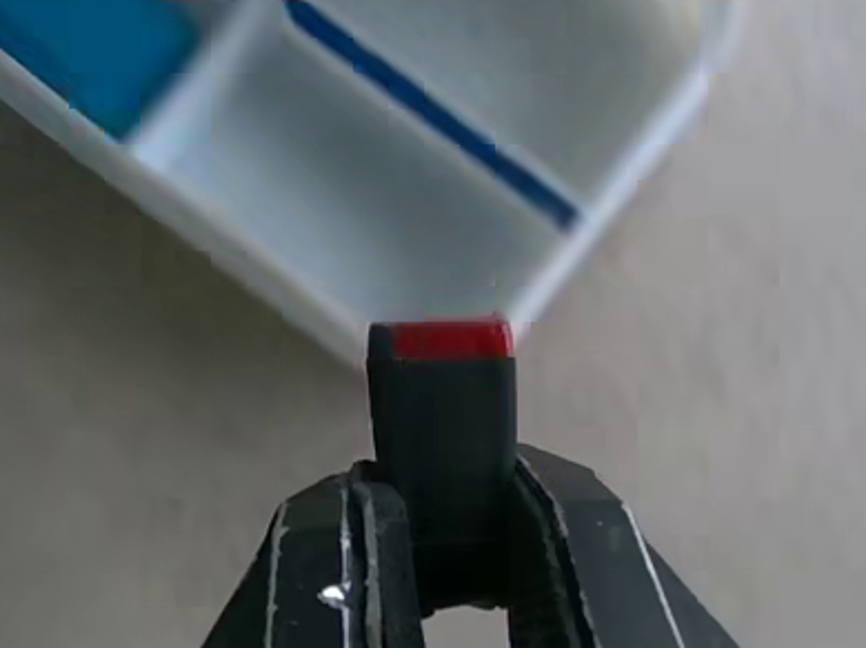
To pick up the red marker, how wide is it across?
1.3cm
What's your best estimate of how long the red marker is?
2.9cm
